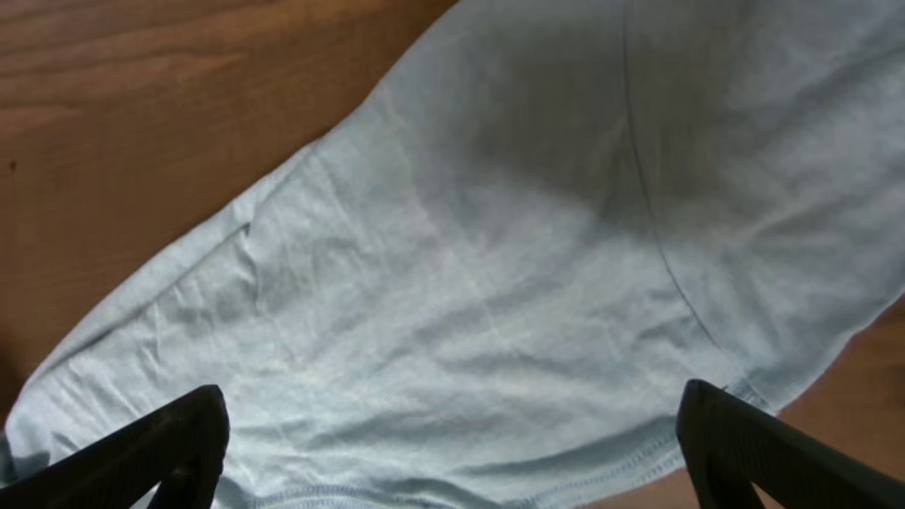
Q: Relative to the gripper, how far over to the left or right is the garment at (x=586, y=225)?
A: right 55 mm
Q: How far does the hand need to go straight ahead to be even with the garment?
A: approximately 103 mm
